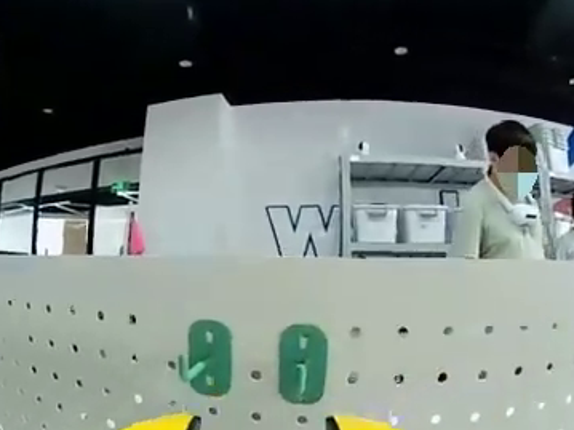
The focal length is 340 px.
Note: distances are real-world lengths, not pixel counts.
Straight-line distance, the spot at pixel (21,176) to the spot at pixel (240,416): 5.32 m.
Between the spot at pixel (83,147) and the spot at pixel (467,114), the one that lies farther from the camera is the spot at pixel (83,147).
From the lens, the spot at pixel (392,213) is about 2.05 m away.
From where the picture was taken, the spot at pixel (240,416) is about 0.16 m away.
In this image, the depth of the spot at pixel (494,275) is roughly 0.16 m.
